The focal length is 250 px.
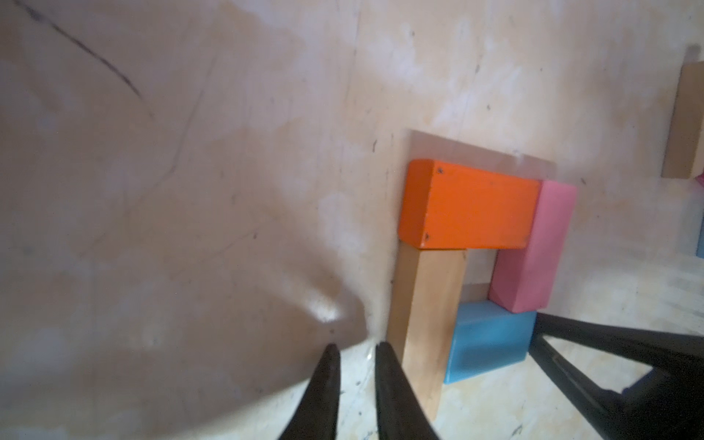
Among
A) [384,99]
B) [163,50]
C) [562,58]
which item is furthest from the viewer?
[562,58]

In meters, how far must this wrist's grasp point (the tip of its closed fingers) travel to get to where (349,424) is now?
0.037

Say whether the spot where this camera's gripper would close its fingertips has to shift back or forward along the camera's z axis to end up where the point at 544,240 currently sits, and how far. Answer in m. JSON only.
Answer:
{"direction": "forward", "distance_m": 0.022}

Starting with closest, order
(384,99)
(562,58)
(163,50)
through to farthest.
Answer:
1. (163,50)
2. (384,99)
3. (562,58)

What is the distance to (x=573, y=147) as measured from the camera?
0.137 meters

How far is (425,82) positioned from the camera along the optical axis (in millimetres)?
91

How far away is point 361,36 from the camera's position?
0.079m

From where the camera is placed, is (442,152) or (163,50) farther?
(442,152)

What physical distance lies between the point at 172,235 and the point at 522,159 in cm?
14.6

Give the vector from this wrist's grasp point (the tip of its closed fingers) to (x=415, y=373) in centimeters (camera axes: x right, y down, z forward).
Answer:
(2.4, 0.9, 0.5)

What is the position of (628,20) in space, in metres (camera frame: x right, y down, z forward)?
(0.151, -0.102, 0.136)

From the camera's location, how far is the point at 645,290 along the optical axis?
0.730 ft

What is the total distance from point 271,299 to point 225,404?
3.7 cm

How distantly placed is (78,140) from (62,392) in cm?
6.1

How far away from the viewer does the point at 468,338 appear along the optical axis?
0.110 metres

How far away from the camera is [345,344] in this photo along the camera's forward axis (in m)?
0.099

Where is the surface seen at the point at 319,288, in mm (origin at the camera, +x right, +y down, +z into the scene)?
(-13, 24, 90)

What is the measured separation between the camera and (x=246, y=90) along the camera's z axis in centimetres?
6.9

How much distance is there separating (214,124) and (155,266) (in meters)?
0.040

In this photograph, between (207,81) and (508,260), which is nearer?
(207,81)

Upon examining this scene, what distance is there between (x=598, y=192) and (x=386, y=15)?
0.558 feet

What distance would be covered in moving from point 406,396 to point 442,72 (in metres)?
0.102

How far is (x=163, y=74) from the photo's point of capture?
0.201ft

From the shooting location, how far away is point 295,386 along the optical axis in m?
0.093

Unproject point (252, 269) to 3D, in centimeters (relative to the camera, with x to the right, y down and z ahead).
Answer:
(-3.3, 1.6, 7.9)

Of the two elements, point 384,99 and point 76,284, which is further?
point 384,99

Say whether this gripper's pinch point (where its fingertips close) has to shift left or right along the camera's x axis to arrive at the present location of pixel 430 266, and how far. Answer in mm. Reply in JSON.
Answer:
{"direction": "right", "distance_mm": 28}
